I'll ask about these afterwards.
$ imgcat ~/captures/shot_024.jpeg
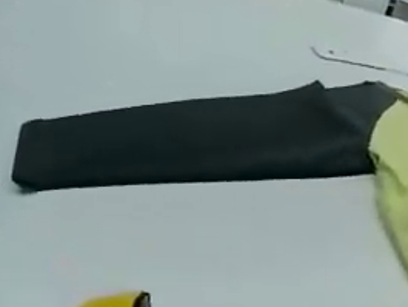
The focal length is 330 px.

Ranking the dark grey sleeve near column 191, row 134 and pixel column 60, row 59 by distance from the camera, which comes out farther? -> Pixel column 60, row 59 is further away.
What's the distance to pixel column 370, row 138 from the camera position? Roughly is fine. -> It's roughly 293 mm from the lens.
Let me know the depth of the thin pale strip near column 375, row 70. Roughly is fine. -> Depth: 475 mm.
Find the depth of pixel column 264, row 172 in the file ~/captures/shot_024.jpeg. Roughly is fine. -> 248 mm.
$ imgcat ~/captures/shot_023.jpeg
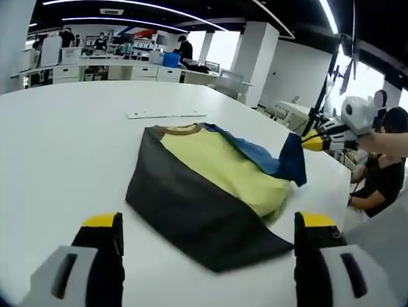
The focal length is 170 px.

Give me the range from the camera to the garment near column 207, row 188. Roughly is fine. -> Looks like 249 mm.
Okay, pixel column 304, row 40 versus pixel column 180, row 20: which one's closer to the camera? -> Pixel column 304, row 40 is the nearer one.
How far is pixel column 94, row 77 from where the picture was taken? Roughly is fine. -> Depth: 3405 mm.
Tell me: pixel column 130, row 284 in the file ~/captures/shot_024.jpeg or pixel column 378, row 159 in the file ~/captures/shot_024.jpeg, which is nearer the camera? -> Pixel column 130, row 284 in the file ~/captures/shot_024.jpeg sits closer.
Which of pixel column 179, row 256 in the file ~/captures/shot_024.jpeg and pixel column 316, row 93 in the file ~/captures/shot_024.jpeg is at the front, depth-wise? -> I'd say pixel column 179, row 256 in the file ~/captures/shot_024.jpeg.
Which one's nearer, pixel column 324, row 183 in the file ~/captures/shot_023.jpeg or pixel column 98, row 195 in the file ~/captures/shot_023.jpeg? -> Pixel column 98, row 195 in the file ~/captures/shot_023.jpeg is closer to the camera.
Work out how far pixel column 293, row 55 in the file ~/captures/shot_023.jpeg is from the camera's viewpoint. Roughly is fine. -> It's 3875 mm away.
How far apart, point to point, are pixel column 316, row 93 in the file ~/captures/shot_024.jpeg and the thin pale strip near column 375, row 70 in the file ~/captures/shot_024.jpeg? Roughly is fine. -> They're about 211 mm apart.
